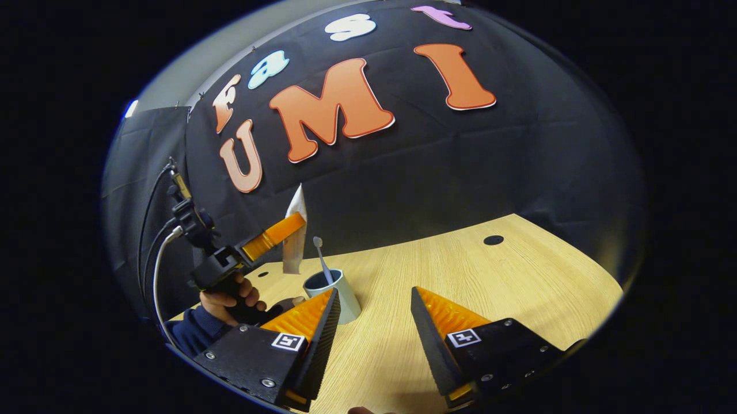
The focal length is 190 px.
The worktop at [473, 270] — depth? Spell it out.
Thirty centimetres

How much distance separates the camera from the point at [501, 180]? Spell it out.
Forty-three centimetres

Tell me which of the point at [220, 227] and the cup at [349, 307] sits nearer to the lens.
The cup at [349, 307]

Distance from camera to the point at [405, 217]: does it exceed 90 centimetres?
No

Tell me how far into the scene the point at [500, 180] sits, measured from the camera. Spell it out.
Forty-three centimetres

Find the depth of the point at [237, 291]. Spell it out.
Eighteen centimetres

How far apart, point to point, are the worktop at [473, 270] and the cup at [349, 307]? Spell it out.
Twenty-four centimetres

